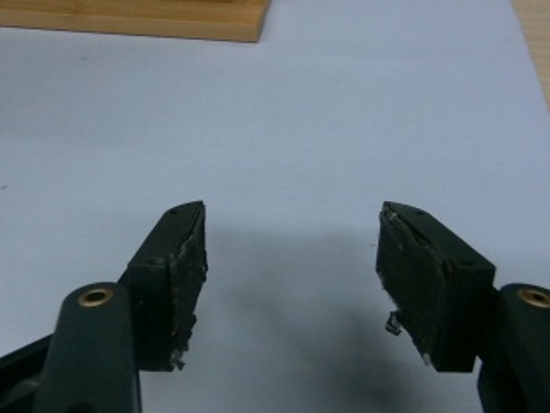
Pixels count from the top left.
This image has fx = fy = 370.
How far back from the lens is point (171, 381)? 110 mm.
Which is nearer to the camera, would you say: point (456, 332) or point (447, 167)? Point (456, 332).
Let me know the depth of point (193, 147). 159 mm.
